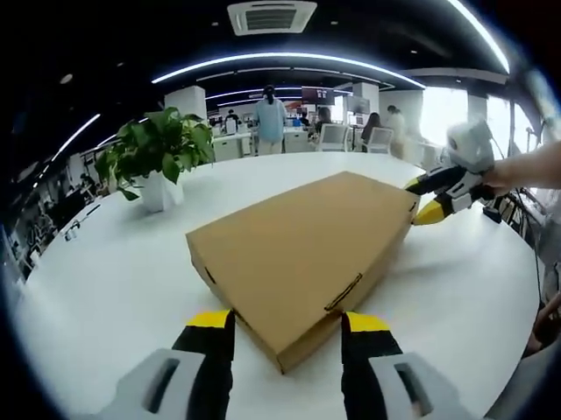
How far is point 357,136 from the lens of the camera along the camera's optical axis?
3100mm

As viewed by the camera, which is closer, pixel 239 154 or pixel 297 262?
pixel 297 262

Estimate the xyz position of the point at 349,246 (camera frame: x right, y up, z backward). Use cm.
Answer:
(4.8, -1.5, -14.2)

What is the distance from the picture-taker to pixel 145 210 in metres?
0.473

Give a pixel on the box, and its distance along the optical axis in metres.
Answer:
(301, 253), 0.137 metres

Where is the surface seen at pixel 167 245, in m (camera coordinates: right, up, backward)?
(-0.243, -0.035, -0.313)

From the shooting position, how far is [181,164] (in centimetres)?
38.5

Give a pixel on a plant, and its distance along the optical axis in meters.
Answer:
(158, 150), 0.339 meters

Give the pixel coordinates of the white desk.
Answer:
(106, 280)

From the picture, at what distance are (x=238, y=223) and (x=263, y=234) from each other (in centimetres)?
3.1

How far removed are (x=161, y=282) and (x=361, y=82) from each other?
6.458 m

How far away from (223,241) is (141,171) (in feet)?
1.300

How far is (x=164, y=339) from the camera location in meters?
0.155

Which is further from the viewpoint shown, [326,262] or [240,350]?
[240,350]

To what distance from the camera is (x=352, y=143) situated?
314.5 centimetres

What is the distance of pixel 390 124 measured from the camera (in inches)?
102.59

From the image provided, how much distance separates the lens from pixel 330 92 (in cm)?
251.9

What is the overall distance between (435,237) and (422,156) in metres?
4.423

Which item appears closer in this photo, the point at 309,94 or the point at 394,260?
the point at 394,260

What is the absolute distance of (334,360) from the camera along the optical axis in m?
0.144
